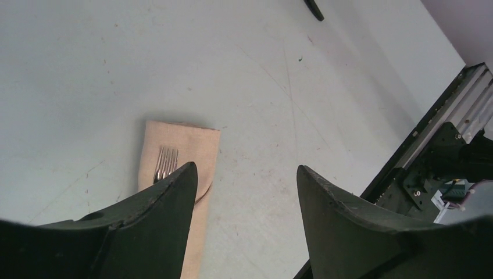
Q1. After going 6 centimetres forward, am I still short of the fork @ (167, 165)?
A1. yes

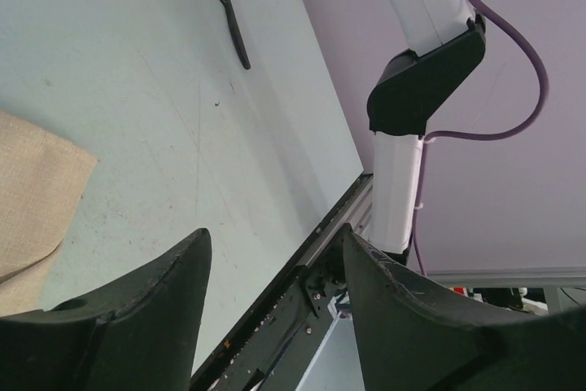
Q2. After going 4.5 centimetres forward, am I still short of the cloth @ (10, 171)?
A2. yes

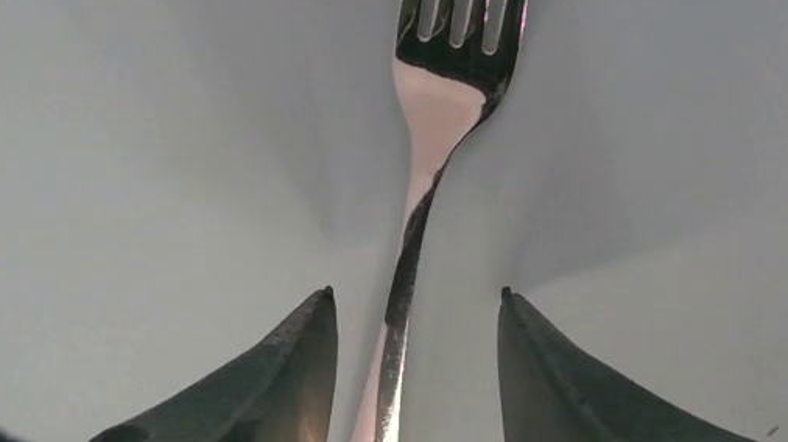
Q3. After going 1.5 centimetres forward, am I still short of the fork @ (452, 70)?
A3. yes

